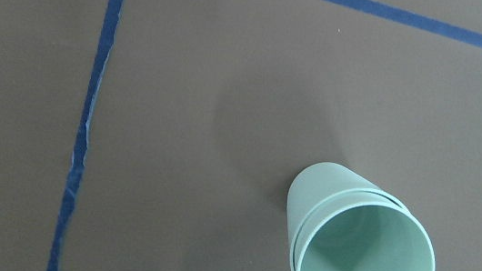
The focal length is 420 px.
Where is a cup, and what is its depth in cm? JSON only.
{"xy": [385, 246], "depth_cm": 29.6}
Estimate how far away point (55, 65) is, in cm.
29.4
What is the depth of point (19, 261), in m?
0.30
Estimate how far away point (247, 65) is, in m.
0.32
